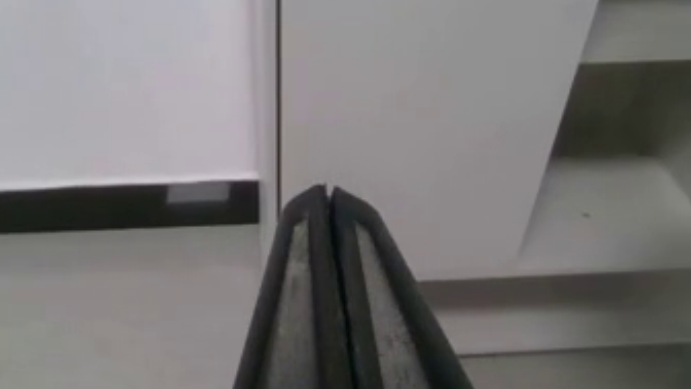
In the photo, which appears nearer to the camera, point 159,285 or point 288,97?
point 288,97

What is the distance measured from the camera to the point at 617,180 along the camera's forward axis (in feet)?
2.392

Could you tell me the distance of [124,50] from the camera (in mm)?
679

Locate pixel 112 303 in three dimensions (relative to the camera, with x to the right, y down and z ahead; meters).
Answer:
(-0.259, 0.119, 0.709)

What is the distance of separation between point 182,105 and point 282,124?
0.877 feet

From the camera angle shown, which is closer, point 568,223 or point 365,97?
point 365,97

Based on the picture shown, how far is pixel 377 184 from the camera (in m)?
0.547

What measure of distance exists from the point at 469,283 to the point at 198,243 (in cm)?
31.4

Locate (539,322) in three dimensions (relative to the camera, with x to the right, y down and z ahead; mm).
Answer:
(203, 137, 737)

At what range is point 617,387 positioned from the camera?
0.707 meters

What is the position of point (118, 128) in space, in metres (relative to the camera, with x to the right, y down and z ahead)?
(-0.254, -0.073, 0.725)

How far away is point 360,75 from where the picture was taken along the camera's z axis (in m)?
0.485

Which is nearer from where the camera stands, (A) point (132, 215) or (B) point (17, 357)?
(B) point (17, 357)

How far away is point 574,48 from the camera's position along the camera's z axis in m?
0.502

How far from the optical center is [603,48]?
0.574 meters

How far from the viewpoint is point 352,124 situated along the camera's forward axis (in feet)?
1.669

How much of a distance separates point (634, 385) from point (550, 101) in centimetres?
35.3

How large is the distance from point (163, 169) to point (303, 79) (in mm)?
343

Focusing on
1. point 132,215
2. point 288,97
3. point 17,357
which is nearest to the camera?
point 288,97

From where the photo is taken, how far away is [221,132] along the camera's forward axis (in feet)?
2.463

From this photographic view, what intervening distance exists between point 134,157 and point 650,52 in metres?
0.519

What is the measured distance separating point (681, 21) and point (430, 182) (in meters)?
0.270

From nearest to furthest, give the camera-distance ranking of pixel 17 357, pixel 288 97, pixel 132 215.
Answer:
1. pixel 288 97
2. pixel 17 357
3. pixel 132 215
